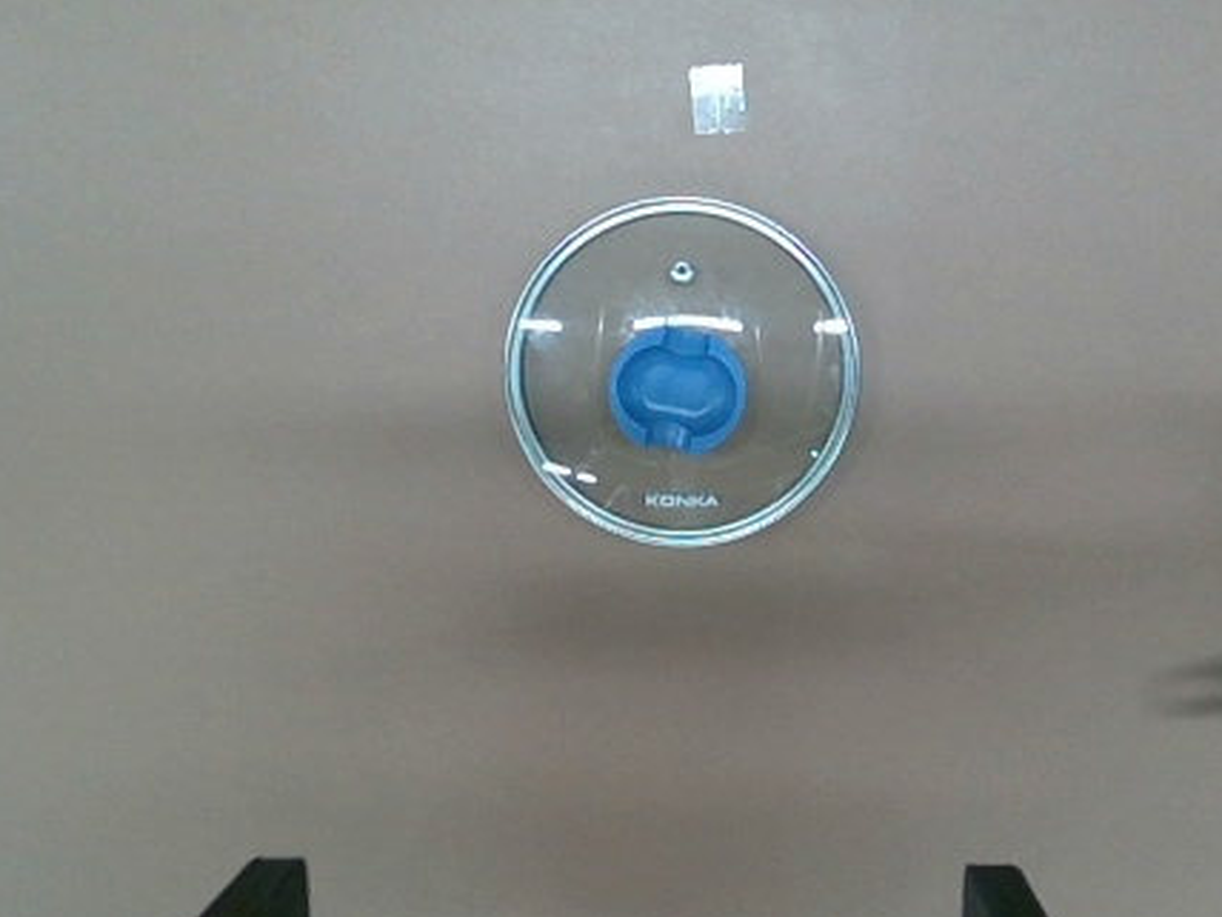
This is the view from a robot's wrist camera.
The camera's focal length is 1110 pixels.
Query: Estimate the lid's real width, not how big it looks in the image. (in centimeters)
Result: 16.6
